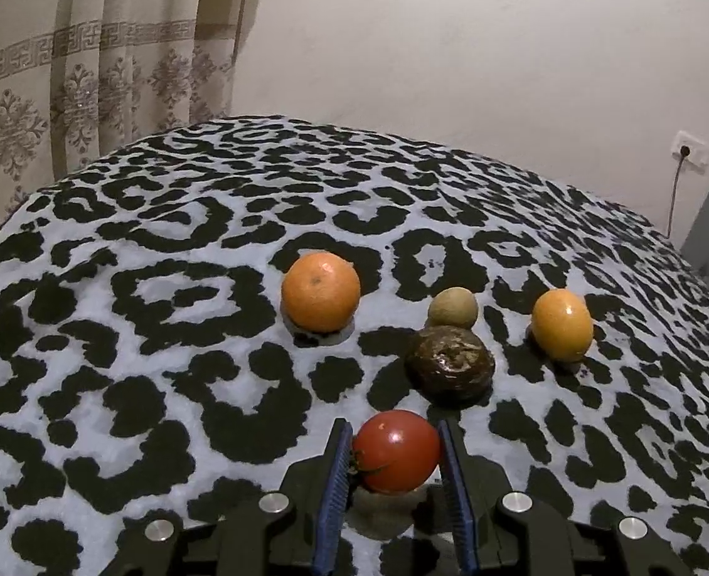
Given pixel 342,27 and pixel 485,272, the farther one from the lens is pixel 342,27.
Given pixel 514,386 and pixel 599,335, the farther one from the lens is pixel 599,335.
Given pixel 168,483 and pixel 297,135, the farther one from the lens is pixel 297,135.
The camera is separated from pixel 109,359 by 6 inches.
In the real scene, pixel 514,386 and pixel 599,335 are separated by 4 inches, point to point.
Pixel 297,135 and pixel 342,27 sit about 32 inches from each other.
